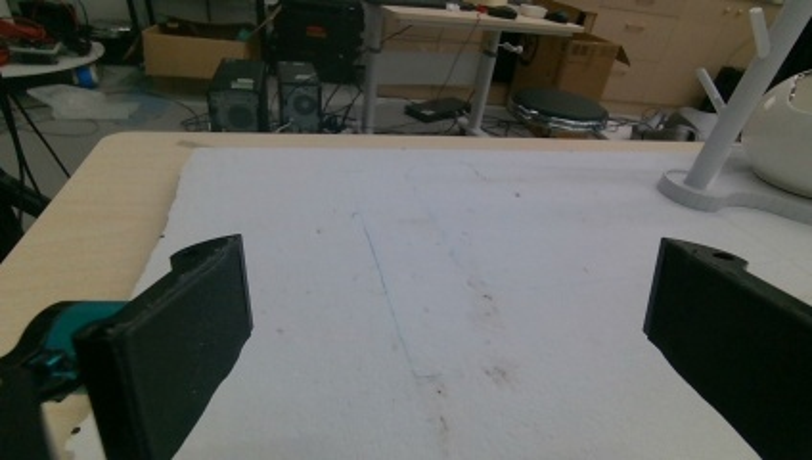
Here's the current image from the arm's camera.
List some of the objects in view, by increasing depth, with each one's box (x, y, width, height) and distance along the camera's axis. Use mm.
- white rounded appliance: [741, 71, 71, 126]; 404 mm
- white mug tree: [657, 0, 155, 224]; 418 mm
- black tripod: [0, 75, 69, 186]; 927 mm
- round black stool: [508, 88, 101, 50]; 1288 mm
- black speaker: [207, 58, 63, 74]; 1331 mm
- black speaker: [278, 61, 44, 71]; 1522 mm
- white desk: [0, 42, 105, 37]; 2010 mm
- cardboard box: [142, 25, 118, 55]; 2065 mm
- cardboard box: [511, 33, 119, 67]; 2159 mm
- beige cabinet: [569, 0, 210, 107]; 2490 mm

